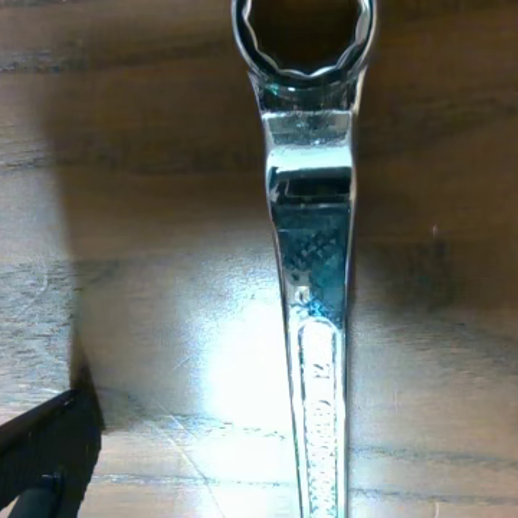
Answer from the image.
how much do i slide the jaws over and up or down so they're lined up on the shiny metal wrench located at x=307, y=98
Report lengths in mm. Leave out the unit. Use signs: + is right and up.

(0, 64)

